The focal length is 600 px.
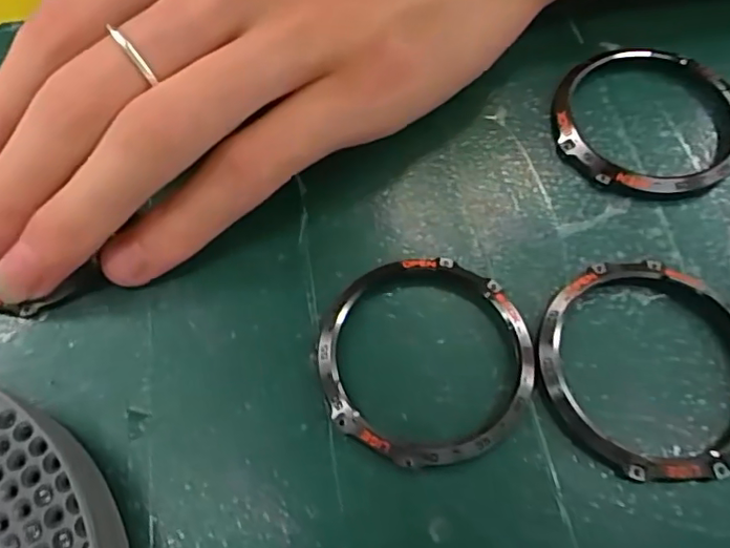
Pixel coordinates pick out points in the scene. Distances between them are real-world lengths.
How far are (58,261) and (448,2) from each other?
0.109m

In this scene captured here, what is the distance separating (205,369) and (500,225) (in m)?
0.081

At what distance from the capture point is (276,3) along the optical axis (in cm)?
12.9

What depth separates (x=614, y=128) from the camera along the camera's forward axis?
0.523 feet

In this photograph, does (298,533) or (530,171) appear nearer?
(298,533)

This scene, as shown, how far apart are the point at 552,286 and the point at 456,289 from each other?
2.2 cm

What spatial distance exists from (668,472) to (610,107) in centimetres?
9.2

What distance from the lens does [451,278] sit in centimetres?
14.2

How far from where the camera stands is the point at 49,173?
12.7 centimetres

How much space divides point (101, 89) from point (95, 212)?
0.026 m

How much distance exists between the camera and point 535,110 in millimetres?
164

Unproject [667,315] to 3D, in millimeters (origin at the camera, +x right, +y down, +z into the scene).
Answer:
(69, 9, 140)

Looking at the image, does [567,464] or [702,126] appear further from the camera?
[702,126]

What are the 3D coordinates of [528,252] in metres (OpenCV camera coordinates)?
(0.039, -0.005, 0.148)

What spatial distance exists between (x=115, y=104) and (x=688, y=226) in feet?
0.442

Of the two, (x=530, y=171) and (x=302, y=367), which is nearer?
(x=302, y=367)

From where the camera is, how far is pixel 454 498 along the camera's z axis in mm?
123

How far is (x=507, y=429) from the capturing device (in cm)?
12.7

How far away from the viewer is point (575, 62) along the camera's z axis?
0.166m

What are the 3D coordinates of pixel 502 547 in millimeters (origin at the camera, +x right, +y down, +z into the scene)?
(27, 54, 120)

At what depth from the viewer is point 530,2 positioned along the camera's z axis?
164 millimetres
